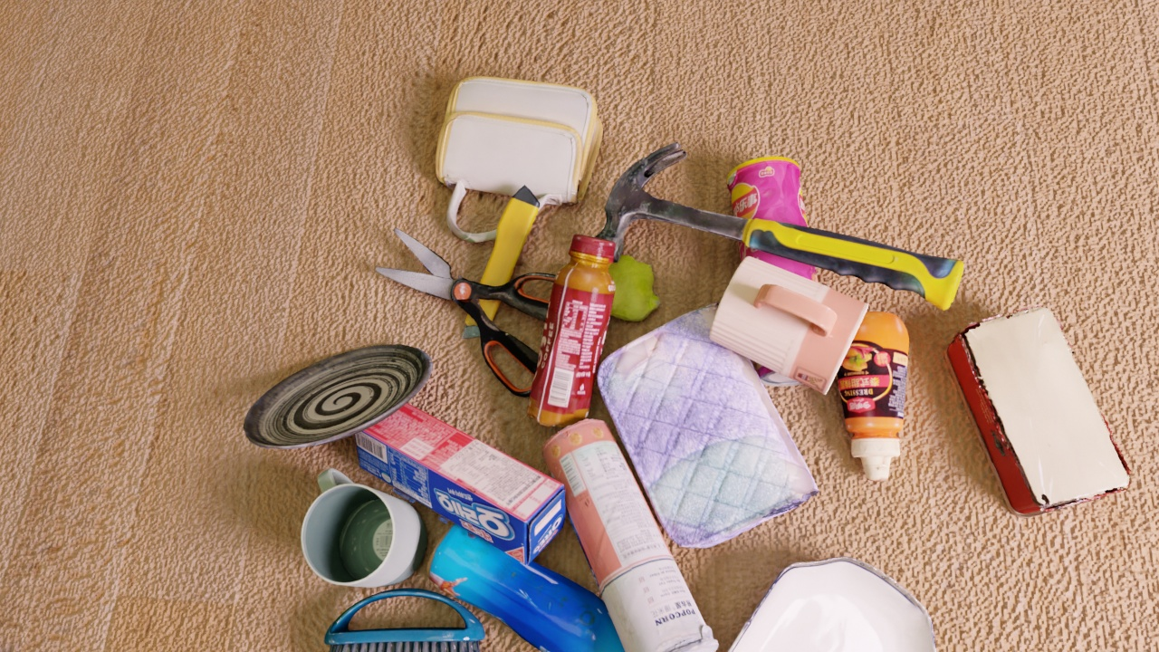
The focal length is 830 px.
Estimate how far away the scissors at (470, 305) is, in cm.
82.2
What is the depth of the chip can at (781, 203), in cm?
78.5
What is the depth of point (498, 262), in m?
0.834
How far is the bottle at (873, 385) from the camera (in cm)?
74.6
